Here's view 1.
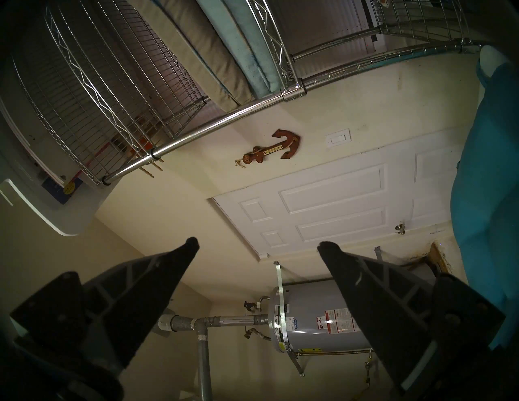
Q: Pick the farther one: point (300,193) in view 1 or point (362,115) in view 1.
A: Point (300,193) in view 1
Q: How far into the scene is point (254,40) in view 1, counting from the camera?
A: 34.3 centimeters
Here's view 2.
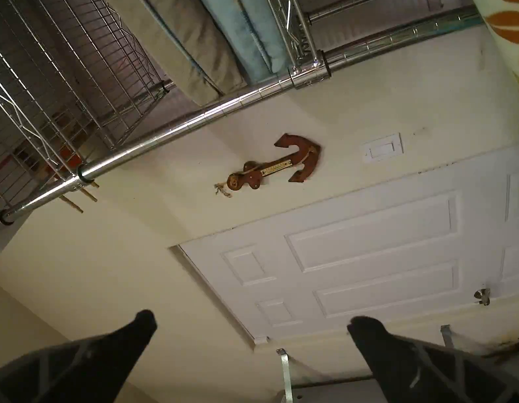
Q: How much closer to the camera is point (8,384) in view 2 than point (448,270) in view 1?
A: 111.2 centimeters
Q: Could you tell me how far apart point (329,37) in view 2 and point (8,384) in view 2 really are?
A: 99.7 centimeters
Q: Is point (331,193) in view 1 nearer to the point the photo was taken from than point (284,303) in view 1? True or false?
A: True
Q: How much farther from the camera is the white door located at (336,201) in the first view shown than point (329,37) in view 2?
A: 34.8 centimeters
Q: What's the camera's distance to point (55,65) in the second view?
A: 76.8 centimeters
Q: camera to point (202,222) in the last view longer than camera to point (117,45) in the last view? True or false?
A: True
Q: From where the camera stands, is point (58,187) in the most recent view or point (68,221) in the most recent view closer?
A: Point (58,187) in the most recent view
